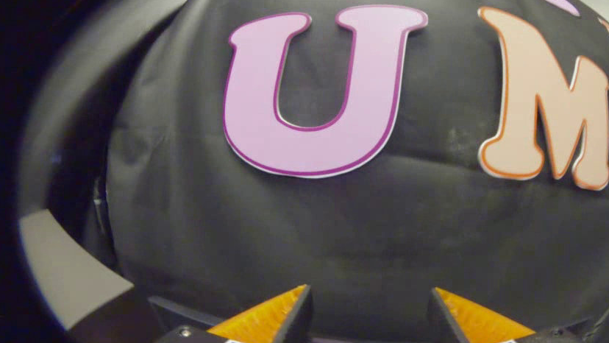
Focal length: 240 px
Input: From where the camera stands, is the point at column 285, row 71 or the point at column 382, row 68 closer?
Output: The point at column 382, row 68.
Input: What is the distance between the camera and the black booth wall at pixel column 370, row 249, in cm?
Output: 32.4 cm.
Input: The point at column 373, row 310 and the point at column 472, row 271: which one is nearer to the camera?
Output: The point at column 472, row 271.
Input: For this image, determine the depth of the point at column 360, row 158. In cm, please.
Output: 32.3 cm.
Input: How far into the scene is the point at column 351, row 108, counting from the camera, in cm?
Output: 32.4 cm.
